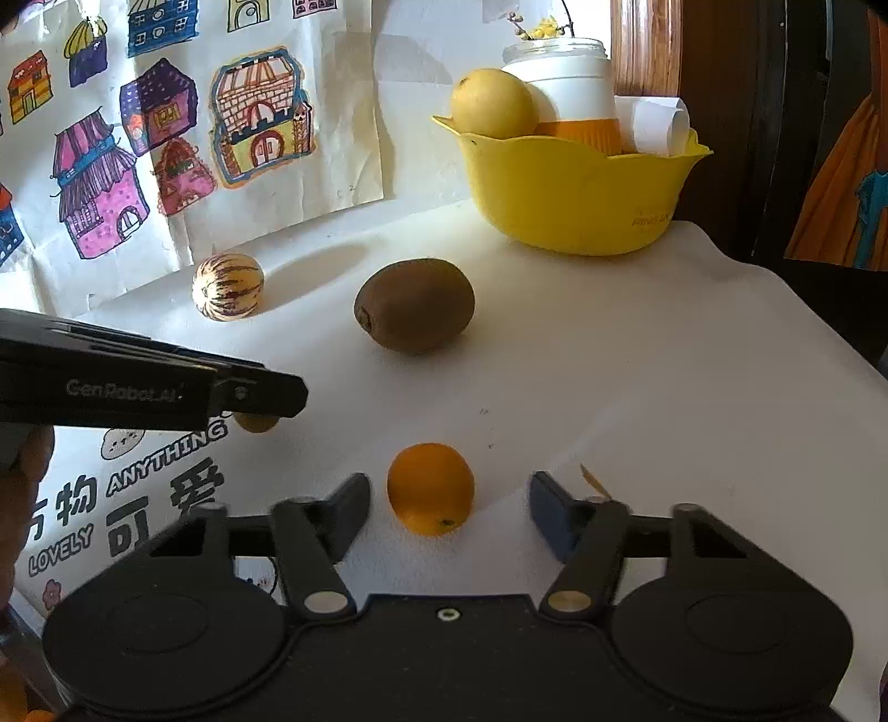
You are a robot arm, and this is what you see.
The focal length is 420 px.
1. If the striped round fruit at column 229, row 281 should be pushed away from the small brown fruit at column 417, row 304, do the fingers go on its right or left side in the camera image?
Right
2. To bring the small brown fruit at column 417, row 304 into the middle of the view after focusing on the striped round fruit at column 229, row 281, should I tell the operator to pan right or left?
Right
